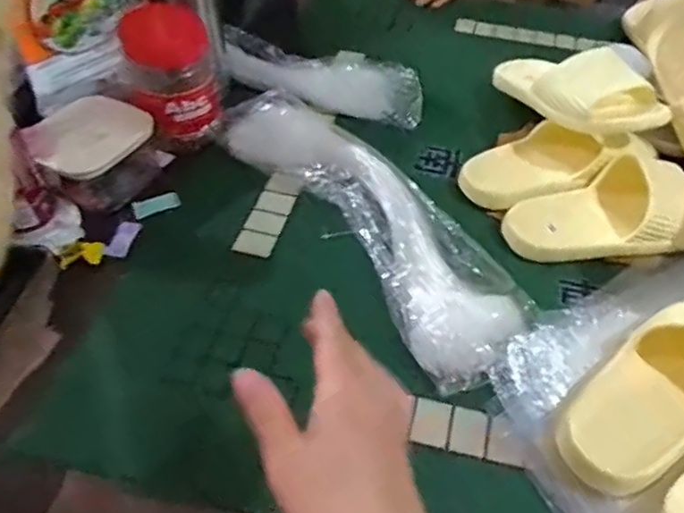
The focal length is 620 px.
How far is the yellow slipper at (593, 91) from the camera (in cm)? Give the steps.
Edge pixels: (493, 74), (671, 117)
Actual size across the view ≈ 21.4 cm
Apparent size = √((671 − 493)² + (117 − 74)²) = 183 px
Distance = focal length × actual size / apparent size = 620 × 21.4 / 183 = 72.5 cm
